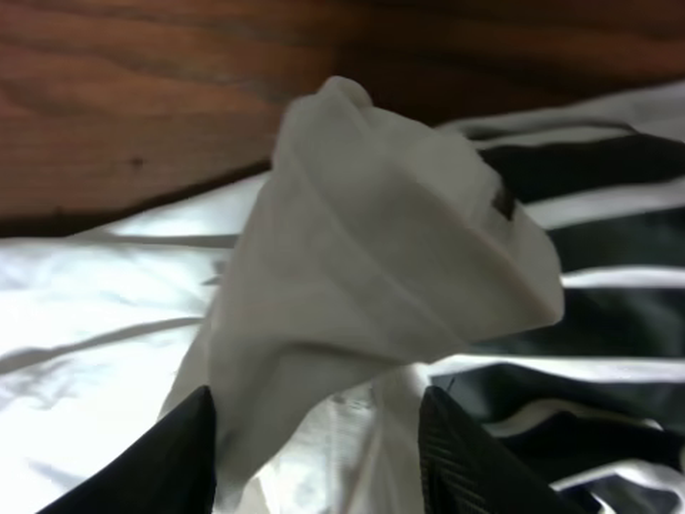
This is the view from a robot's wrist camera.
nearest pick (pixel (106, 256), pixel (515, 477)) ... Pixel (515, 477)
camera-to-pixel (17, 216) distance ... 175 mm
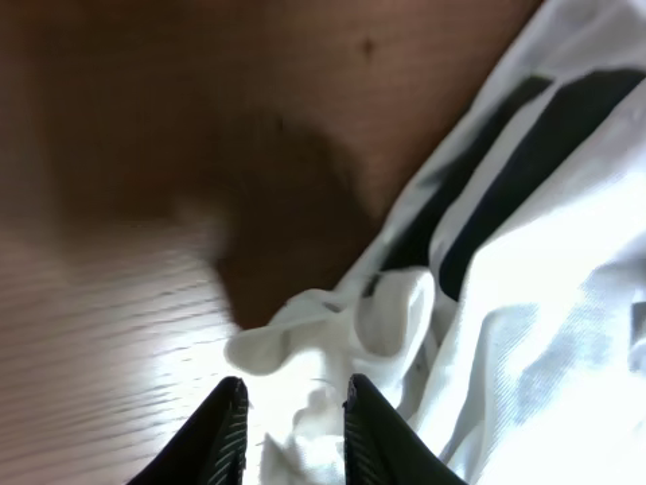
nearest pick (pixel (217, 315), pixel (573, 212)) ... Pixel (573, 212)
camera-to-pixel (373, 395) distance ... 84 mm
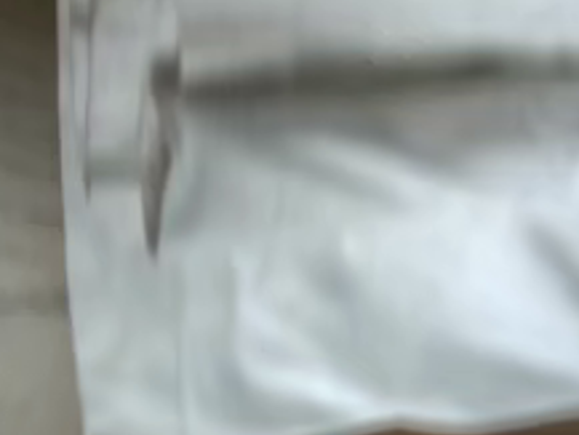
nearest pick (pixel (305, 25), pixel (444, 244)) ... Pixel (305, 25)
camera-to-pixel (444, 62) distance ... 174 mm
